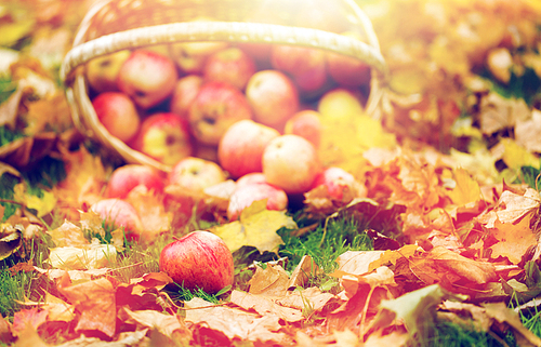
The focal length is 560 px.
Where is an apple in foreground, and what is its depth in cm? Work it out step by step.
Location: (198, 262)
Edges: (160, 253), (233, 270)
Apparent span = sqrt((233 - 160)^2 + (270 - 253)^2) = 75 px
Real span ≈ 7.5 cm
Depth = focal length * real span / apparent span = 560 * 7.5 / 75 = 56.0 cm
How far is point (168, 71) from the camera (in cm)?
91.6
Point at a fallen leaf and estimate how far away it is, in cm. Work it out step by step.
Location: (238, 328)
Edges: (186, 311), (286, 336)
Apparent span = sqrt((286 - 186)^2 + (336 - 311)^2) = 103 px
Real span ≈ 9.3 cm
Depth = focal length * real span / apparent span = 560 * 9.3 / 103 = 50.6 cm
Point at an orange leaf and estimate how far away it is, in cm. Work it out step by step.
Location: (93, 305)
Edges: (78, 284), (114, 334)
Apparent span = sqrt((114 - 78)^2 + (334 - 284)^2) = 62 px
Real span ≈ 5.5 cm
Depth = focal length * real span / apparent span = 560 * 5.5 / 62 = 49.7 cm
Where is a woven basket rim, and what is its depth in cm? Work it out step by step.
Location: (222, 35)
Edges: (66, 54), (374, 48)
Apparent span = sqrt((374 - 66)^2 + (54 - 48)^2) = 308 px
Real span ≈ 39.7 cm
Depth = focal length * real span / apparent span = 560 * 39.7 / 308 = 72.2 cm
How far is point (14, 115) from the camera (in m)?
0.904
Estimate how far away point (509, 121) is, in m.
0.893
